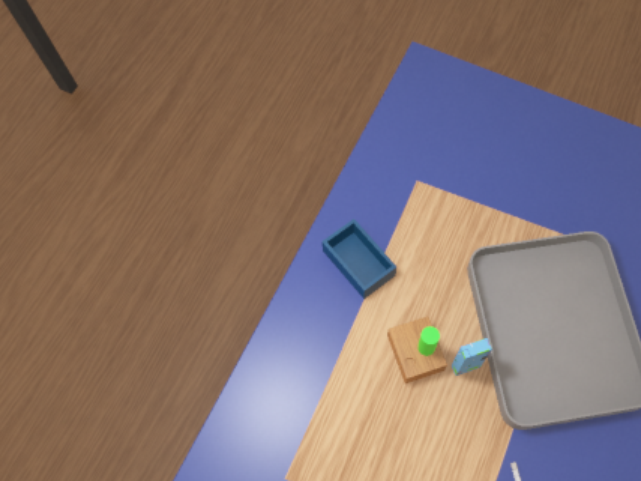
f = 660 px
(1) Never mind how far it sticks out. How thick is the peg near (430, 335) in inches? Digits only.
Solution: 1.1
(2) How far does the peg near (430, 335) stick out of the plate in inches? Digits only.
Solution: 2.5
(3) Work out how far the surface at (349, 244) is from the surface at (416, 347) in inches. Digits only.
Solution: 9.3
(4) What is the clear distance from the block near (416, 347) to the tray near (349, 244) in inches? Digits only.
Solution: 3.0
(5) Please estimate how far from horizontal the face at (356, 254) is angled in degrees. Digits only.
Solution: 0
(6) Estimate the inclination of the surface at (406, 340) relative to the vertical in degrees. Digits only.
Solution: 90
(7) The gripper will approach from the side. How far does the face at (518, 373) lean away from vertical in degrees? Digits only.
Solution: 90
